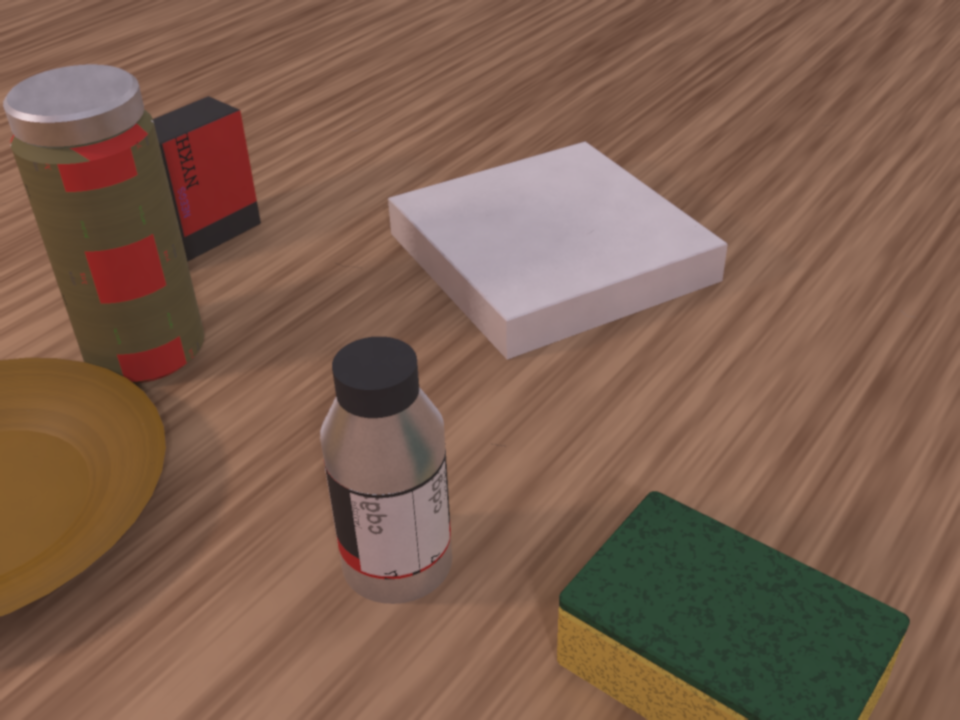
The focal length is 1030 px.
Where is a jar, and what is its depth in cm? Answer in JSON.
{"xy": [106, 218], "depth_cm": 45.7}
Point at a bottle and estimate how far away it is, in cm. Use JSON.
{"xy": [386, 473], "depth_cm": 36.5}
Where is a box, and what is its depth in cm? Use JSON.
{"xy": [553, 246], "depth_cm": 56.3}
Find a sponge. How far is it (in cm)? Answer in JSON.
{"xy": [721, 625], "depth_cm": 35.1}
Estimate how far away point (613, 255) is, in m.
0.555
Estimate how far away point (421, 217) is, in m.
0.591
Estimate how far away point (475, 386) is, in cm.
51.3
